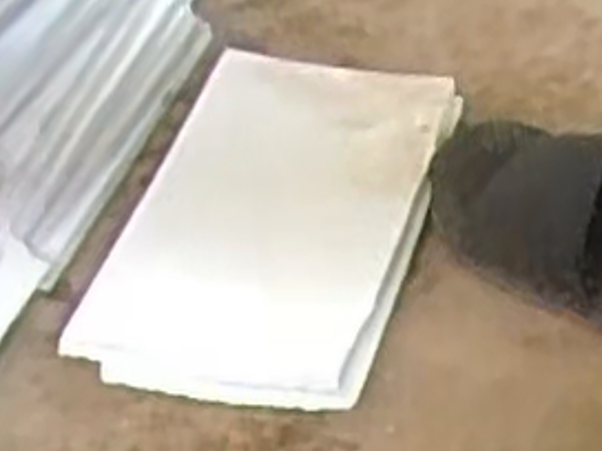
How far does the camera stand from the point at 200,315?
2.618 feet

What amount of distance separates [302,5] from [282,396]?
418 millimetres

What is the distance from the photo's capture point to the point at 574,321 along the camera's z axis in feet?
2.521

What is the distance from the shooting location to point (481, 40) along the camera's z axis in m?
1.023

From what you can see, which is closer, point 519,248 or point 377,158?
point 519,248

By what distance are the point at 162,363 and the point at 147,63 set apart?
0.310 metres

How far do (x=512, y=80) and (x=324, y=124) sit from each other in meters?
0.147

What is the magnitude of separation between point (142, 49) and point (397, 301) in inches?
13.02

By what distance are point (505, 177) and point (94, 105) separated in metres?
0.324

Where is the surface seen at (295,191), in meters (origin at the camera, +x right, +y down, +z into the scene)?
(-0.003, -0.020, 0.869)

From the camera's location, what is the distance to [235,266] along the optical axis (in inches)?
32.18

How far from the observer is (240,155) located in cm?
88.6

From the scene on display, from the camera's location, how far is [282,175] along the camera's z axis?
2.883 feet

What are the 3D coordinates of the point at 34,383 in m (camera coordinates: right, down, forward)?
(-0.143, 0.085, 0.820)

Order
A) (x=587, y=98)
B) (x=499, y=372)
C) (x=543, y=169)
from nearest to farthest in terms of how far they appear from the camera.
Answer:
(x=499, y=372) < (x=543, y=169) < (x=587, y=98)

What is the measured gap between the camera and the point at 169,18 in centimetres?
103.9

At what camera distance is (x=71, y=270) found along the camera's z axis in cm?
90.3

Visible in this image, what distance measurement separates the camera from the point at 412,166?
898mm

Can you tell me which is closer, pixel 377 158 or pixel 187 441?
pixel 187 441

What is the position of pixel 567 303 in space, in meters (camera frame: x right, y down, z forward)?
(0.142, 0.042, 0.778)

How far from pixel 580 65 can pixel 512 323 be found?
292 millimetres

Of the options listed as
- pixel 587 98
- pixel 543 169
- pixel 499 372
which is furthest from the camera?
pixel 587 98

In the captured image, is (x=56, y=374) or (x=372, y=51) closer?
(x=56, y=374)
